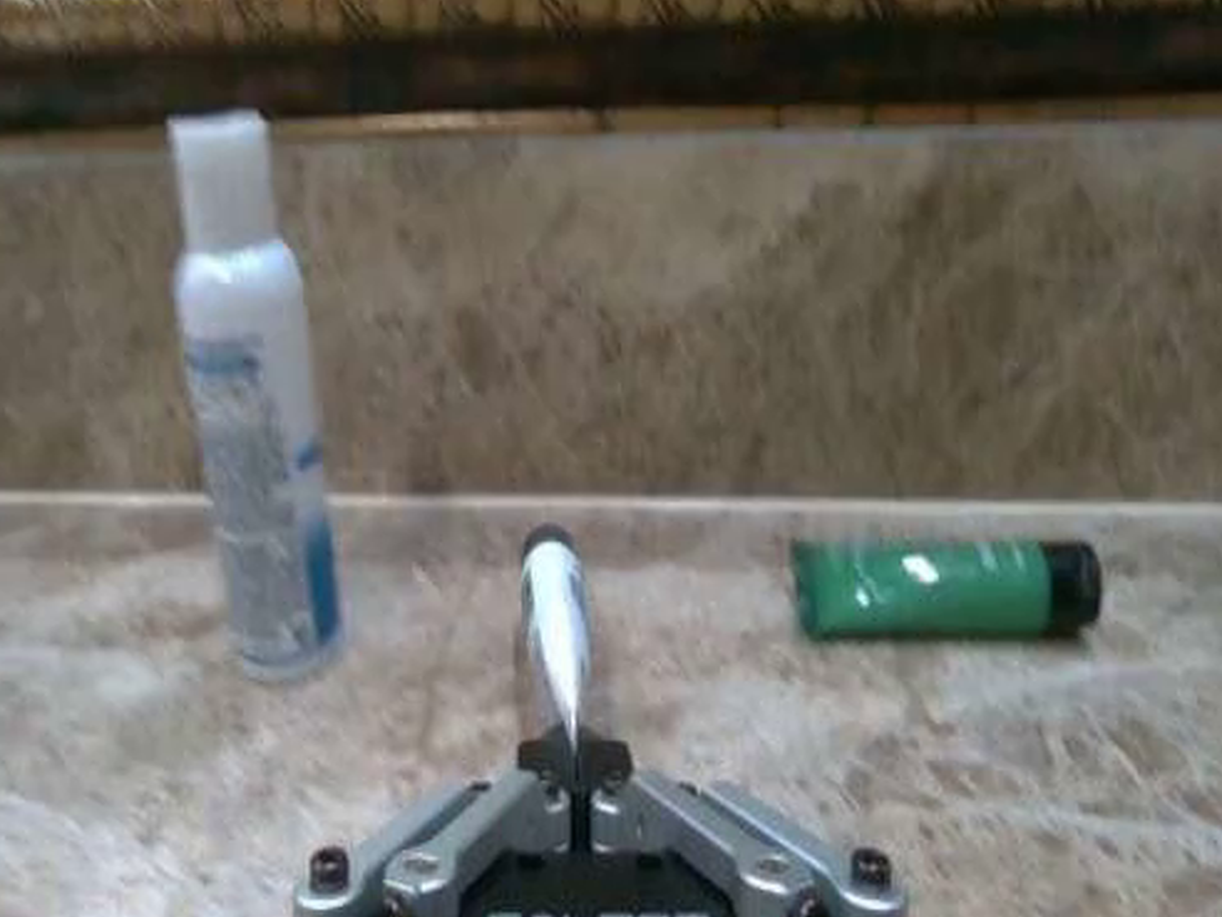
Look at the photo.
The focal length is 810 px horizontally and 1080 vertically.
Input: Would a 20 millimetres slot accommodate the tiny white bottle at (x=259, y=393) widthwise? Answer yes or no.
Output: no
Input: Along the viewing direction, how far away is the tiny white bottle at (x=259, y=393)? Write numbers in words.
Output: two hundred fifty millimetres
